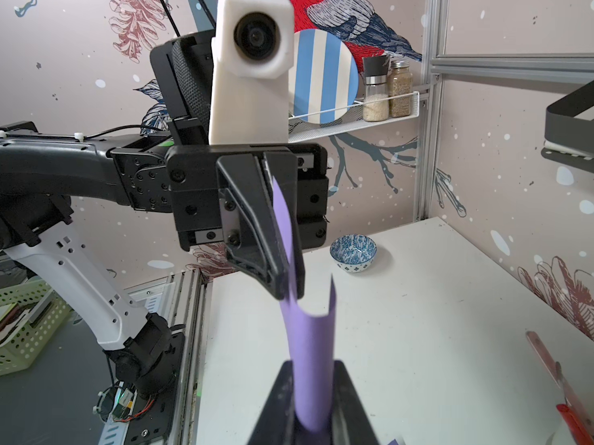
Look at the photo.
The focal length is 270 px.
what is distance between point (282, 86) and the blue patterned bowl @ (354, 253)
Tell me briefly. About 62.4 cm, straight-line.
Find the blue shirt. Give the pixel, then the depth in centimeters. I don't see the blue shirt anywhere in the frame.
